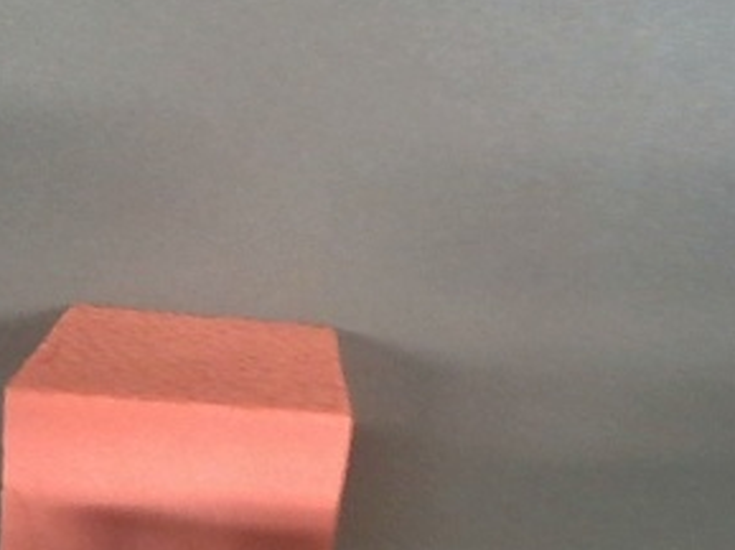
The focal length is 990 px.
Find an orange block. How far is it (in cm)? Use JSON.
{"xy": [176, 444], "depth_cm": 16.2}
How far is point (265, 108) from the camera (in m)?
0.213
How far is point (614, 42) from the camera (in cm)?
21.6
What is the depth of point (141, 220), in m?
0.216
